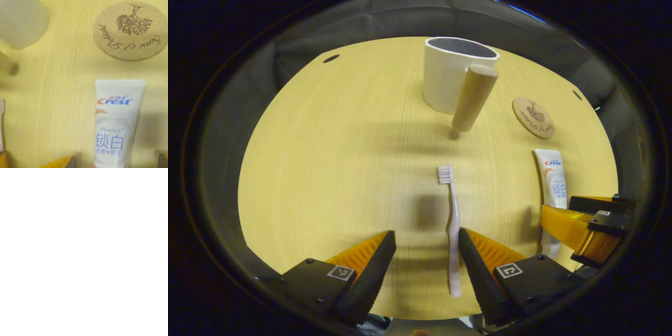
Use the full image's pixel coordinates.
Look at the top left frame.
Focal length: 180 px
The point at (61, 88) — depth? A rough figure will do. Write numbers in words. -> nineteen centimetres
The point at (71, 94) — depth? A rough figure will do. Write numbers in words. -> eighteen centimetres
The point at (99, 58) — depth? A rough figure will do. Write numbers in words. -> eighteen centimetres
The point at (47, 83) — depth? A rough figure will do. Write numbers in words. -> nineteen centimetres
The point at (38, 5) — depth? A rough figure will do. Write numbers in words. -> nineteen centimetres
The point at (81, 75) — depth? A rough figure will do. Write numbers in words. -> eighteen centimetres
What is the depth value of the point at (81, 132)? A rough figure will do. Write numbers in words. -> seventeen centimetres
Work out how far the point at (61, 88) is from the point at (99, 58). A rough figure will do. Write numbers in words. -> five centimetres
